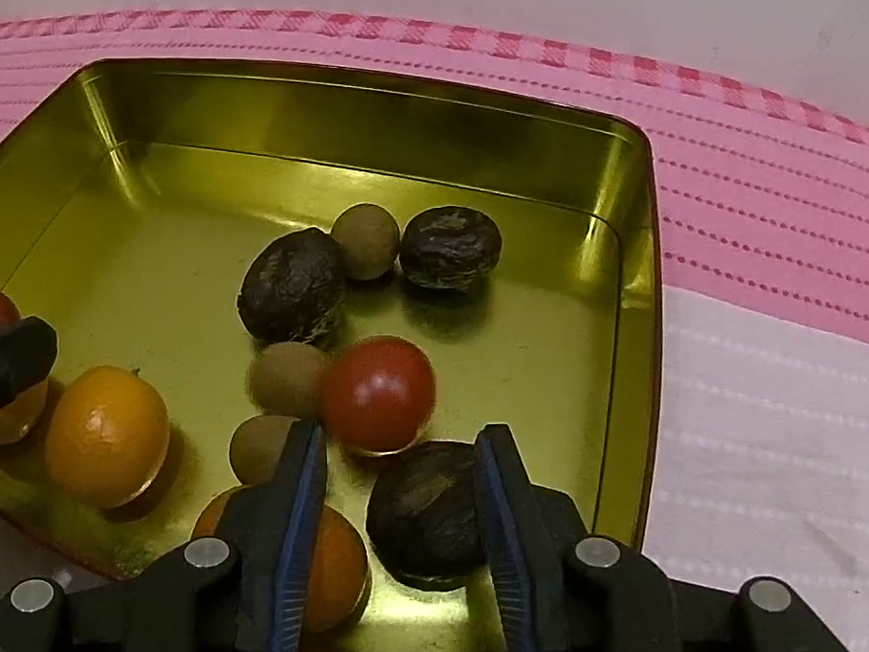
Prompt: Viewed in portrait after an anticlockwise quarter-turn, does the golden tin tray @ (121, 216) lie toward the bottom or top?
Response: Bottom.

Prompt: Which half of the photo could you skip when looking for the dark brown fruit @ (291, 290), right or left?
Response: Right.

